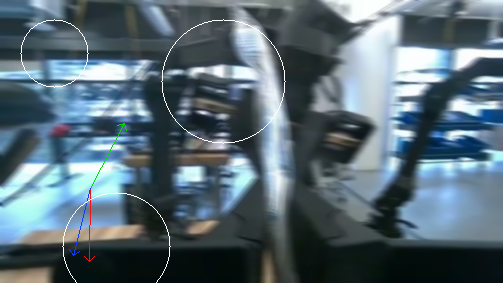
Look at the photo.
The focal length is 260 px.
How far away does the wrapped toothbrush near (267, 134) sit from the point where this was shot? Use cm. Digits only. 10
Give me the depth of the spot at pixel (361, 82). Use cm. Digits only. 424
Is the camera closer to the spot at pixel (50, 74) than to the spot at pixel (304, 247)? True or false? False.
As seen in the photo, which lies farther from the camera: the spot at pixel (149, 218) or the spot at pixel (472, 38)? spot at pixel (472, 38)
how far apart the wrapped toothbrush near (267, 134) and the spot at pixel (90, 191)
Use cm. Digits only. 426
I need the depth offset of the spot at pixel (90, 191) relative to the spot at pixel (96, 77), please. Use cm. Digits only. -57
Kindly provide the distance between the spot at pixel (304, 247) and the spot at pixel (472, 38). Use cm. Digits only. 635
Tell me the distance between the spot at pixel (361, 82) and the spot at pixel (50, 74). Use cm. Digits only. 511
